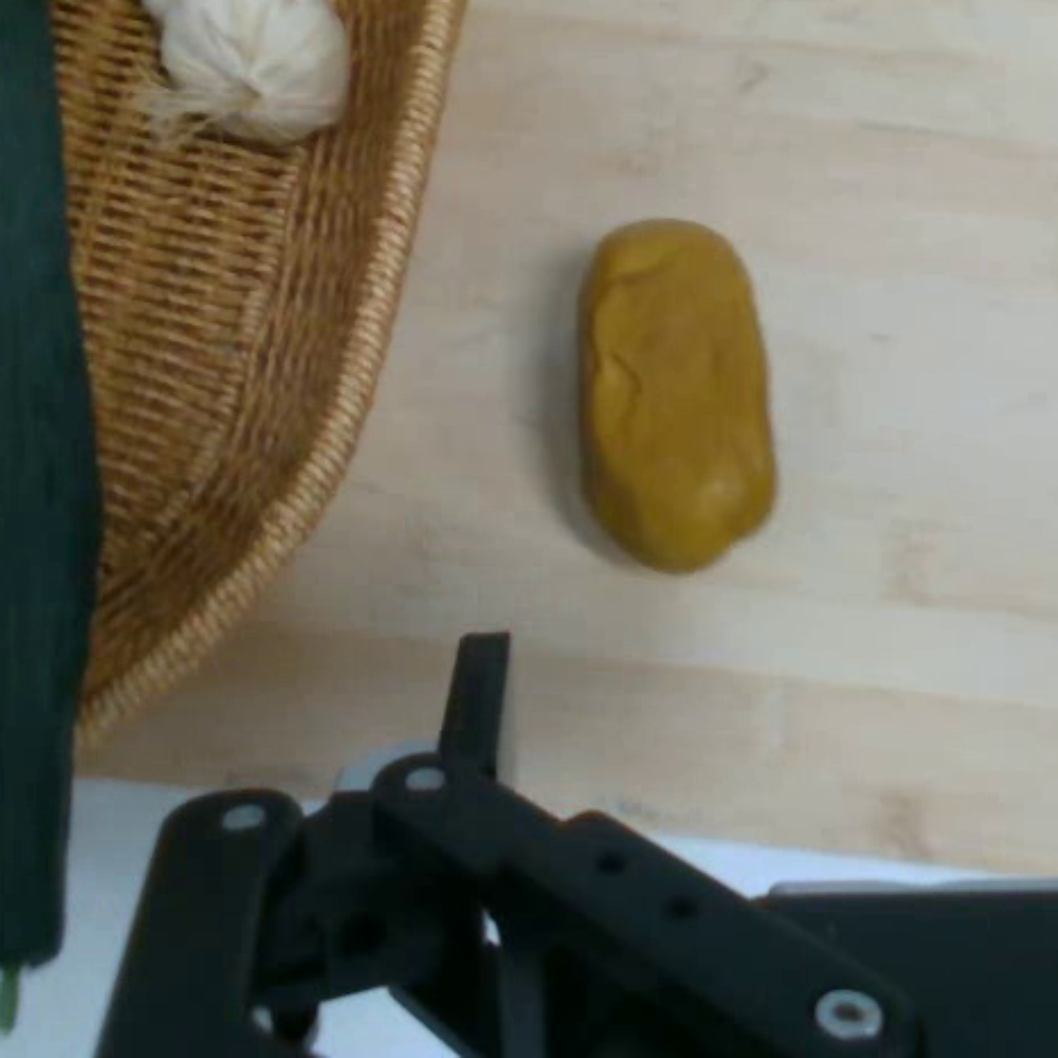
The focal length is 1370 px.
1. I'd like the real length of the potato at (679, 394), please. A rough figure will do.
Roughly 9 cm
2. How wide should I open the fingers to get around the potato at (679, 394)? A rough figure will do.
Roughly 5 cm
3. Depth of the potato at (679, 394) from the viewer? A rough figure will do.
Roughly 35 cm
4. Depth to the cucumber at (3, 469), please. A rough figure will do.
Roughly 31 cm
